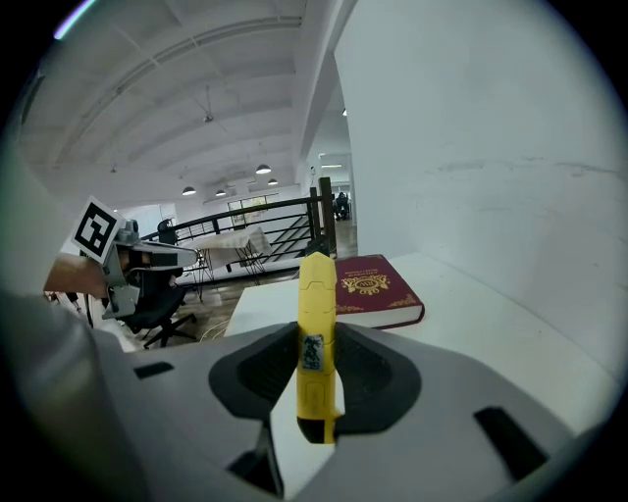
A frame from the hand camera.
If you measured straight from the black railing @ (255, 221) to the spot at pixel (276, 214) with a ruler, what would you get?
About 1.1 ft.

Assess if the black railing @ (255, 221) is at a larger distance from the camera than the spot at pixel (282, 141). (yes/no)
No.

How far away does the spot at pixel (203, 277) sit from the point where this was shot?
About 6.6 ft.

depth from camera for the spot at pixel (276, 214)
About 7.3 ft.

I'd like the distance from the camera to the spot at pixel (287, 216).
About 7.3 ft.

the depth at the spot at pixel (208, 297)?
About 5.7 ft.

